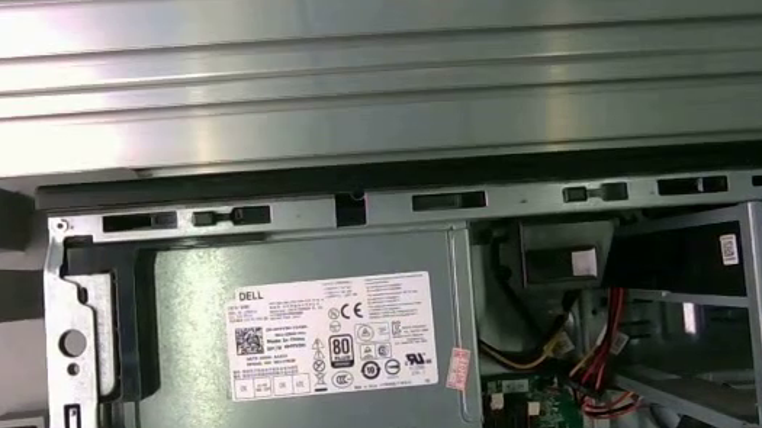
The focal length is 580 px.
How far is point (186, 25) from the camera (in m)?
0.38
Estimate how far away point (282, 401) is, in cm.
21.4
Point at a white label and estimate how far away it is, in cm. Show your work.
Position in the image: (351, 334)
Opposite edges: (228, 345), (433, 327)
Size in the image = √((433 - 228)² + (345 - 327)²) = 206 px
Actual size ≈ 7.7 cm
Distance = focal length × actual size / size in the image = 580 × 7.7 / 206 = 21.7 cm
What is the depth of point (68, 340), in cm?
20.1
